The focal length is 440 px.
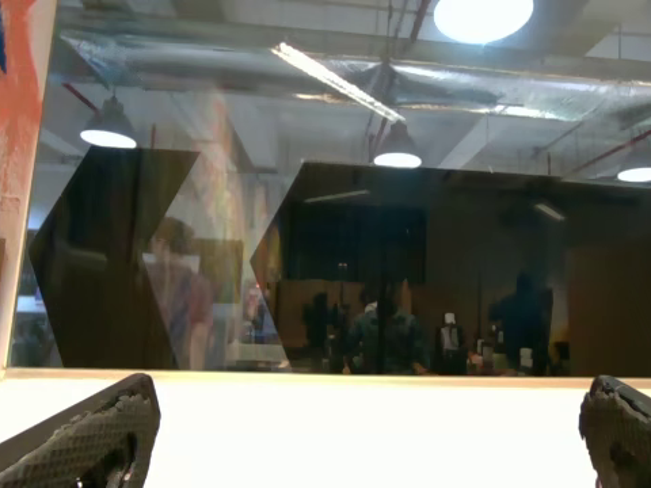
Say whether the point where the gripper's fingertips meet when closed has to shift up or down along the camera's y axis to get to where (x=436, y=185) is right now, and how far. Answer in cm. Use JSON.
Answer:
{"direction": "up", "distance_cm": 16.1}

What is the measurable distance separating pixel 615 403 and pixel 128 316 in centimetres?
90.9

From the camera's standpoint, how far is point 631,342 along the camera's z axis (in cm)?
88.6

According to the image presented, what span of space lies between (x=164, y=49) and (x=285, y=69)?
25.4cm

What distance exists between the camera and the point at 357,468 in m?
0.799

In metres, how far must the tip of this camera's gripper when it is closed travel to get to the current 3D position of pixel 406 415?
0.785

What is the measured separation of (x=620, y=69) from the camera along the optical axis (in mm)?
997

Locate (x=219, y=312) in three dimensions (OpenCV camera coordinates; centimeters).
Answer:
(-20.4, 13.3, 87.6)

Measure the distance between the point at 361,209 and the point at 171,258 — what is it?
38.7 centimetres

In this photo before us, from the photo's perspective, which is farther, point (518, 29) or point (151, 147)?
point (518, 29)

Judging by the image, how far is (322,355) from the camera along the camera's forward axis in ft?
2.844

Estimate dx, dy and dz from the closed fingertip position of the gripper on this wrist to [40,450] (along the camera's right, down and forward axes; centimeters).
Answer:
(-5.1, -0.3, -2.5)

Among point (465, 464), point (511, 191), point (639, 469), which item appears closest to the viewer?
point (639, 469)

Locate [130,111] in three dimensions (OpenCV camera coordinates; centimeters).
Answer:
(-39.3, -26.9, 93.3)

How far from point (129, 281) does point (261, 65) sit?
52.0cm

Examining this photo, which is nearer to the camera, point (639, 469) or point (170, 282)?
point (639, 469)

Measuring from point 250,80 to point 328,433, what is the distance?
730 mm

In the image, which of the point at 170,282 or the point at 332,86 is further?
the point at 332,86

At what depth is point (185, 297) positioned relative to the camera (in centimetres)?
87.9

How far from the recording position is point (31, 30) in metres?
0.888

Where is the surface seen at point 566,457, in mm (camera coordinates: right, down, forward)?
(464, 413, 802)

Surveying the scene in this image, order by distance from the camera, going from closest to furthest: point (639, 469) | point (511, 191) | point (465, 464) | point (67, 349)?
1. point (639, 469)
2. point (465, 464)
3. point (67, 349)
4. point (511, 191)

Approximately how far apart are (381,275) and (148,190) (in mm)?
495

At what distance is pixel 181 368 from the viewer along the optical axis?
2.818ft

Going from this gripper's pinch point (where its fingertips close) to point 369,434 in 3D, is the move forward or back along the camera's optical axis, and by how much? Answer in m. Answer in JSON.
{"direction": "forward", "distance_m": 0.712}

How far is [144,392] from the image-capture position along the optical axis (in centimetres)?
9.6

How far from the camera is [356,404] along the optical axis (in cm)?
81.4
